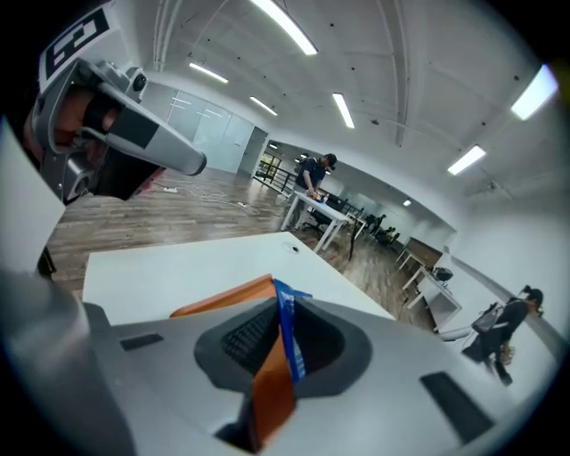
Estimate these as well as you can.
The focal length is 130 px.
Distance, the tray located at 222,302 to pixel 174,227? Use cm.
165.2 cm
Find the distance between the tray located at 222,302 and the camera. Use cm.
12.6 cm
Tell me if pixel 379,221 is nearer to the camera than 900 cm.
Yes
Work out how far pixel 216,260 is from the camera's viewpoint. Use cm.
26.9 cm
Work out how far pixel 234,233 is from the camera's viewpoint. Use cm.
173.7 cm
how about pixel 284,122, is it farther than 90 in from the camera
Yes
